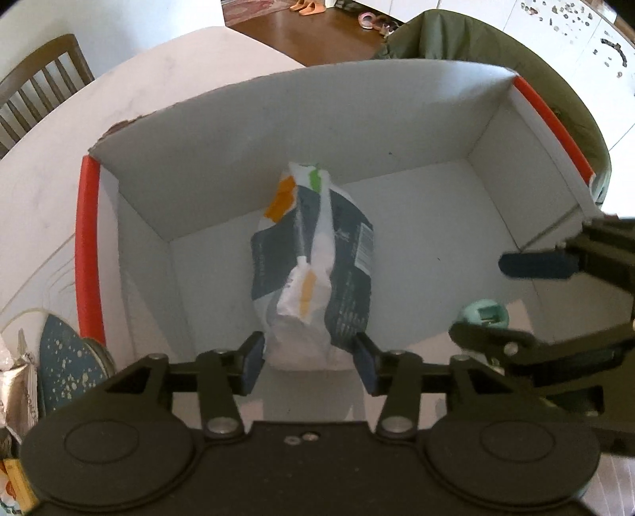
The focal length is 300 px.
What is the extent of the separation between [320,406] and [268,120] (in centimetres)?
18.3

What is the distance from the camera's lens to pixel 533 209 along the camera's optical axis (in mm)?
183

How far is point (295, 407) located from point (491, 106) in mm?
278

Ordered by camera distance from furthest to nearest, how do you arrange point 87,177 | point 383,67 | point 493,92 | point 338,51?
point 338,51 → point 493,92 → point 383,67 → point 87,177

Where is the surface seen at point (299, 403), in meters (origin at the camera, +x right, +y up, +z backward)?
(-0.008, -0.088, -0.185)

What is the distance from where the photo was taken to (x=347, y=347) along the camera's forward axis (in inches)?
5.75

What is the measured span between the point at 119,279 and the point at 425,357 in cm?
19.8

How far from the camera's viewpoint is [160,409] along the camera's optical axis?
6.1cm

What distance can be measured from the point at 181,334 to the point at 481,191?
0.28m

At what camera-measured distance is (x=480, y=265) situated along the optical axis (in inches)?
8.53

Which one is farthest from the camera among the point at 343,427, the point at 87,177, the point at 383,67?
the point at 383,67

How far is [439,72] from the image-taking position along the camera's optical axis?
5.99 inches

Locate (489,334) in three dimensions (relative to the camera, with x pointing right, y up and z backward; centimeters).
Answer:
(8.8, -3.1, -12.5)

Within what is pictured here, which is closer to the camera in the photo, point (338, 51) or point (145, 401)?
point (145, 401)

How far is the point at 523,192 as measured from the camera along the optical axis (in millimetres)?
190

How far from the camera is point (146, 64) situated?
1.003ft

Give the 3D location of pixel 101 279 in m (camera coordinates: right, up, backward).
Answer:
(-0.093, -0.004, -0.107)

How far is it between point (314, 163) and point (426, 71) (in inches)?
4.12

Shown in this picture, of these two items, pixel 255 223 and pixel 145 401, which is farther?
pixel 255 223

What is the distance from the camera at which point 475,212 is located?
0.23 m

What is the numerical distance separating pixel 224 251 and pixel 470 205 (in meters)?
0.21

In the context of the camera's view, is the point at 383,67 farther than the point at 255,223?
No

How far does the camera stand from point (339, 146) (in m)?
0.20
